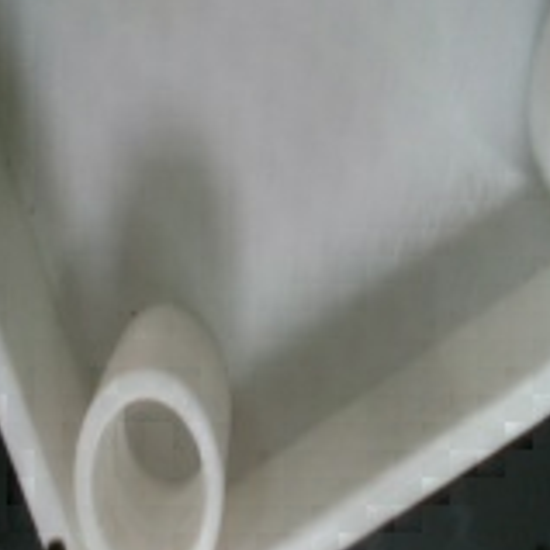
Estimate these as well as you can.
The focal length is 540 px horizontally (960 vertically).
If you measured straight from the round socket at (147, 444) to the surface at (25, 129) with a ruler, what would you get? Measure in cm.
5.3 centimetres
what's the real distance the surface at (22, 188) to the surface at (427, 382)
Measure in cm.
10.4 centimetres
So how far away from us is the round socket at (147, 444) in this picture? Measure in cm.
14.4 centimetres
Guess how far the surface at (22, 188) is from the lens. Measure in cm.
13.4 centimetres
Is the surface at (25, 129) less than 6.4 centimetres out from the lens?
no
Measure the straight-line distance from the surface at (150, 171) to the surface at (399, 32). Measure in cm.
6.2 centimetres
